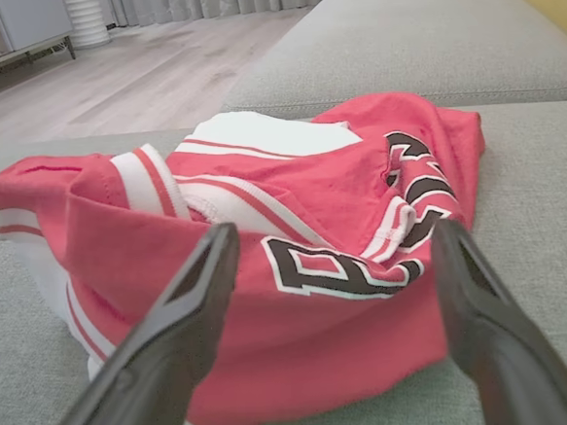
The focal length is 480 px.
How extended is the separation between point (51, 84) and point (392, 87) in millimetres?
2415

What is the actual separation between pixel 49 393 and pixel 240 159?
0.489 feet

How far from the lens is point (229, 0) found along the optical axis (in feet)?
12.292

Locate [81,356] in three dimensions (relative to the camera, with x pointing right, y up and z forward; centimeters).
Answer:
(-9.6, -6.8, 23.8)

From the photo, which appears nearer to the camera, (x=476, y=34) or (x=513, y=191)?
(x=513, y=191)

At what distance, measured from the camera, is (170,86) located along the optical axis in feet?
7.148

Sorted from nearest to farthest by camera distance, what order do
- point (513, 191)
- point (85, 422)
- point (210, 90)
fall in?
point (85, 422) → point (513, 191) → point (210, 90)

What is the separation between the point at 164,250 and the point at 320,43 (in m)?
0.719

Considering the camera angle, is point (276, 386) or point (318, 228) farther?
point (318, 228)

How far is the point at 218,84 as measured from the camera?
2094mm

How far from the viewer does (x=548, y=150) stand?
32.4 cm

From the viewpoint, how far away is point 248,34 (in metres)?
2.958

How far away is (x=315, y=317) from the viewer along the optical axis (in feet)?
0.553

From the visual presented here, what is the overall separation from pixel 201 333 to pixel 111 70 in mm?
2787

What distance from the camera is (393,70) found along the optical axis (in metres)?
0.646

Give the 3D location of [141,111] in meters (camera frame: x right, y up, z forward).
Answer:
(-0.547, 0.394, 1.901)

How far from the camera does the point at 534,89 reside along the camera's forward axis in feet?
1.877

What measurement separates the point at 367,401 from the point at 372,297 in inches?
1.90

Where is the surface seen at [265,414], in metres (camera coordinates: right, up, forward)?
(-0.006, -0.072, 0.173)

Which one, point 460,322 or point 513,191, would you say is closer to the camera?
point 460,322

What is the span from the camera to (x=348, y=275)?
0.171 meters

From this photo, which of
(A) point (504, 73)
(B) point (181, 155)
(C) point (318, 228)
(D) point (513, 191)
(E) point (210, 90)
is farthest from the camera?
(E) point (210, 90)

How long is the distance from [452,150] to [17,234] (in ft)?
0.784
